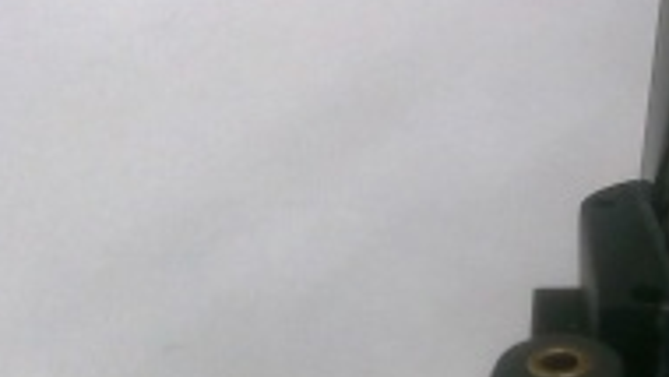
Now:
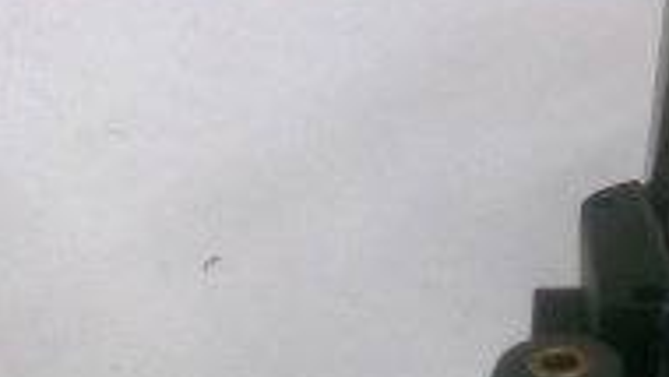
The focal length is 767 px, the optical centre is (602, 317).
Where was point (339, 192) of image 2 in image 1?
[62, 251]
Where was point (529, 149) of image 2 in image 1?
[295, 184]
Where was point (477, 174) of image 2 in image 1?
[232, 217]
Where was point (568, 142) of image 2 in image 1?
[341, 172]
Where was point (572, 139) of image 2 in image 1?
[345, 168]
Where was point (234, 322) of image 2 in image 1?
out of view
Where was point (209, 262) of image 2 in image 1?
out of view
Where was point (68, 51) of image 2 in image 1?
out of view
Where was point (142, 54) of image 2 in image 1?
out of view
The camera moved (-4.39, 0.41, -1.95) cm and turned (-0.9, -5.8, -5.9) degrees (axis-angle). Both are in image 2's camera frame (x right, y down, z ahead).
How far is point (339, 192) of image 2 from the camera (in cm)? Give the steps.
Match in image 1: (62, 251)
Lens distortion: small
With the camera's turn undone = (62, 251) rotated by (0.9, 5.8, 5.9) degrees = (179, 195)
Parallax in x = 179 − 339 = -160 px
Pixels from centre = 179 − 602 = -423 px
Depth = (focal length × move right − pixels from centre × move ahead) ÷ parallax = (767 × (-4.39) − (-423) × (-1.95)) ÷ (-160) = (-3367.13 − 824.85) ÷ (-160) = -4191.98 ÷ (-160) = 26.2 cm
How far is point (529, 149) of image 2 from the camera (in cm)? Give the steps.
Match in image 1: (295, 184)
Lens distortion: small
With the camera's turn undone = (295, 184) rotated by (0.9, 5.8, 5.9) degrees = (396, 150)
Parallax in x = 396 − 529 = -133 px
Pixels from centre = 396 − 602 = -206 px
Depth = (focal length × move right − pixels from centre × move ahead) ÷ parallax = (767 × (-4.39) − (-206) × (-1.95)) ÷ (-133) = (-3367.13 − 401.7) ÷ (-133) = -3768.83 ÷ (-133) = 28.3 cm
